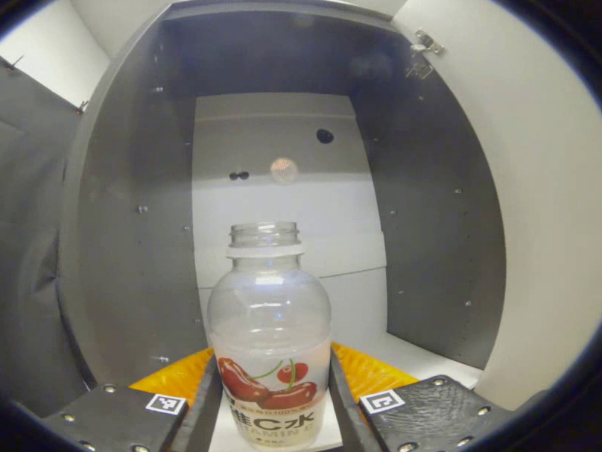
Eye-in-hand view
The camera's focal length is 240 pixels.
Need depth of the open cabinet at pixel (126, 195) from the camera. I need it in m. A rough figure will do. 0.15 meters
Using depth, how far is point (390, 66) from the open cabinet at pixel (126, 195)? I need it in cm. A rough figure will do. 45 centimeters
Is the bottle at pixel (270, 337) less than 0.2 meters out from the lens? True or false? true
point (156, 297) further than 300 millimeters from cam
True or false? false
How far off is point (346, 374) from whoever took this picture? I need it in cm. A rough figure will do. 10 centimeters
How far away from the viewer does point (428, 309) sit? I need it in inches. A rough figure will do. 13 inches
